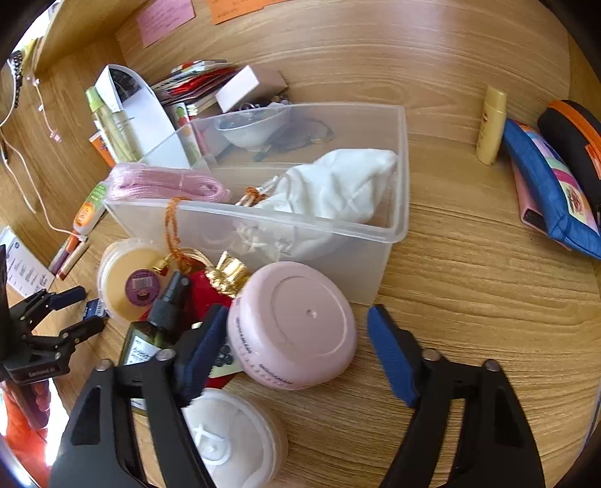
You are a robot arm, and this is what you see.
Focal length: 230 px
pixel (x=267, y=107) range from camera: 21 centimeters
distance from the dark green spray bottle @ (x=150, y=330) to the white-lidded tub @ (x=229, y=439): 7 centimeters
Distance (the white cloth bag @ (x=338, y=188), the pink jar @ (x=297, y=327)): 9 centimeters
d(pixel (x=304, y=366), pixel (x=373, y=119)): 20 centimeters
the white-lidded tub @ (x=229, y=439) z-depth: 8 centimeters
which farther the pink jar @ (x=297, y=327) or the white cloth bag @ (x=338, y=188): the white cloth bag
